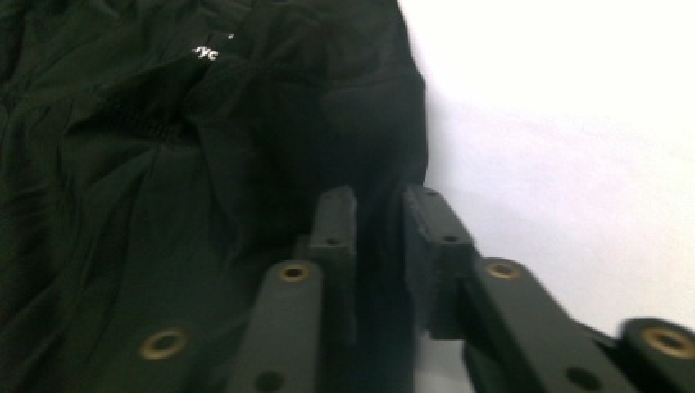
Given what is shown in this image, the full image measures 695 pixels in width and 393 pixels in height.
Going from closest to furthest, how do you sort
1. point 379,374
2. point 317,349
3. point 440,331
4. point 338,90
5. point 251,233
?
1. point 317,349
2. point 440,331
3. point 379,374
4. point 251,233
5. point 338,90

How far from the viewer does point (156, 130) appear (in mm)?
162

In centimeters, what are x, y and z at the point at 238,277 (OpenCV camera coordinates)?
(-3.5, 2.7, 11.6)

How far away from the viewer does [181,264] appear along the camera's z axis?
0.403ft

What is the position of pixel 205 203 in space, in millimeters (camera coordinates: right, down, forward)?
(-55, 3, 138)

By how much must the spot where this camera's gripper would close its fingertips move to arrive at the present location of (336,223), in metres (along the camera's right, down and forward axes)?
(-0.011, 0.000, -0.028)

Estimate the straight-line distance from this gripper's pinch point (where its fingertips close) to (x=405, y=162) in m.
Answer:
0.03

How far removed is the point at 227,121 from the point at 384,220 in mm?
79

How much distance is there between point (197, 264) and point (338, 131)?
0.232 ft

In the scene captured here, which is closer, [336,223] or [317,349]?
[317,349]

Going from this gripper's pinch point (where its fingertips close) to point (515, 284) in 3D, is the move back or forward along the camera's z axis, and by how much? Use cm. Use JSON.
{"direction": "back", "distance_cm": 4.8}

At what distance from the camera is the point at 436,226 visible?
7.8 cm

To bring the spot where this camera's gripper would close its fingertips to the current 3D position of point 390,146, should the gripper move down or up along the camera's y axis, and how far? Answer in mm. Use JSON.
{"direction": "up", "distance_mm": 25}

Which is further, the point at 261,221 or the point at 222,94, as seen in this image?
the point at 222,94

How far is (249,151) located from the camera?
0.457 ft

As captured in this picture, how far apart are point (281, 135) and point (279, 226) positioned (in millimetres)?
40

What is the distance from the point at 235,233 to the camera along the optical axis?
0.412 feet

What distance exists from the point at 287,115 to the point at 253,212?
0.04 metres

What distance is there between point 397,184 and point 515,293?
64 millimetres

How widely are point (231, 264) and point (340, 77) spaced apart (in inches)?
3.63

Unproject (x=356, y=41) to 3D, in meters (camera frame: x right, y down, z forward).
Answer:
(0.004, -0.072, 0.167)

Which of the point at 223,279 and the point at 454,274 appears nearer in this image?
the point at 454,274

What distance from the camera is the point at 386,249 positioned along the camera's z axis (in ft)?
0.35

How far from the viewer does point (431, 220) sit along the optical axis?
8.1 centimetres

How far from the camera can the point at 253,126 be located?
0.14 m

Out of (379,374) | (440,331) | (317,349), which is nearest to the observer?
(317,349)

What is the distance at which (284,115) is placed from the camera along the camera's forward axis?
0.15 metres
